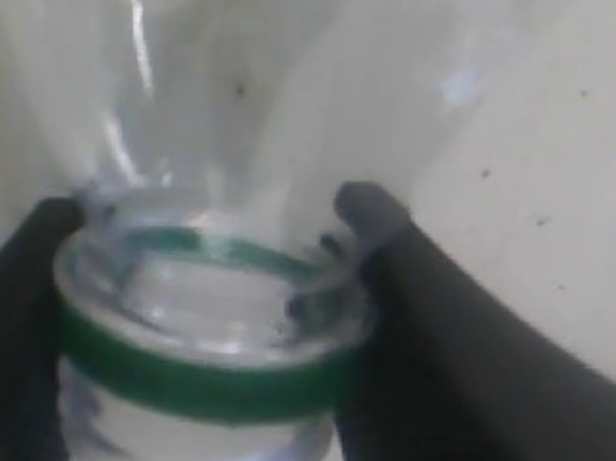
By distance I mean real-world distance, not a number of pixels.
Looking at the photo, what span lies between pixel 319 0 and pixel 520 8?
27 millimetres

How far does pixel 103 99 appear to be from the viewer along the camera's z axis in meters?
0.125

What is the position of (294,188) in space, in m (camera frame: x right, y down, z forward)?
(-0.002, -0.006, 0.134)

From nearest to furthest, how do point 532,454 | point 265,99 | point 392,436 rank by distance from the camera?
point 532,454 < point 392,436 < point 265,99

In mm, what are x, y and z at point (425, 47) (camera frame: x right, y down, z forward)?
(16, -25, 130)

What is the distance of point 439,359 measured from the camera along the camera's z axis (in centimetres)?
8.8

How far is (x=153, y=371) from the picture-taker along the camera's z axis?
10.1 cm

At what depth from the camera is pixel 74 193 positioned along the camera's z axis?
0.420 feet

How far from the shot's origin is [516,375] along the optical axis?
8.5 cm

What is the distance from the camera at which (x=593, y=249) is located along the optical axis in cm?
14.8

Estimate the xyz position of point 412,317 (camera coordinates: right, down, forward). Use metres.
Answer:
(0.010, 0.008, 0.095)

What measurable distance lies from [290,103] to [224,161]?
0.012 metres

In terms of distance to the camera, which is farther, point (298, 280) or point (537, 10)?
point (537, 10)

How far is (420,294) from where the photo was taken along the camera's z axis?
0.324 feet

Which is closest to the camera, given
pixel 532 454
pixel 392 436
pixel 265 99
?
pixel 532 454

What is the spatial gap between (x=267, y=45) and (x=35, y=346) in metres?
0.053

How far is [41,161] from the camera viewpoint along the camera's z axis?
0.415ft

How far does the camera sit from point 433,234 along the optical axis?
0.465 feet

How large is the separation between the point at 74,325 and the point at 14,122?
0.117ft

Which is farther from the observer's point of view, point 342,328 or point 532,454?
point 342,328

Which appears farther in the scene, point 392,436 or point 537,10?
point 537,10

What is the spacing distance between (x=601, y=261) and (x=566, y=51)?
34mm
